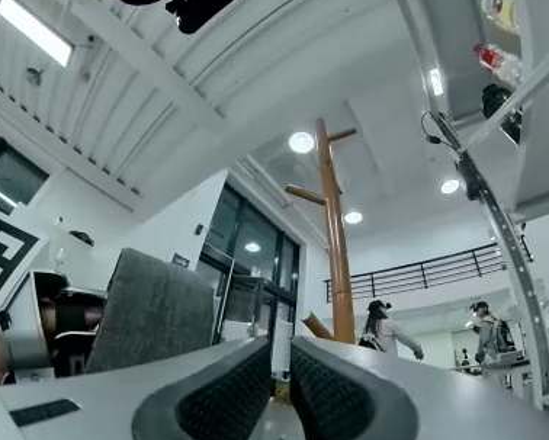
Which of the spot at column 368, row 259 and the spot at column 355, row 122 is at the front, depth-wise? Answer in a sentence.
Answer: It looks like the spot at column 355, row 122 is nearer.
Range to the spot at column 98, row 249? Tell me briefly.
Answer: Looks like 2.28m.
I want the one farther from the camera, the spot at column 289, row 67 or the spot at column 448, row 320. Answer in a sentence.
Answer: The more distant is the spot at column 448, row 320.
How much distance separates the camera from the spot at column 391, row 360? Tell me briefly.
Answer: Somewhere near 0.07m.
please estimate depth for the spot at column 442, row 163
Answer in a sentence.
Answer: The depth is 4.05m.
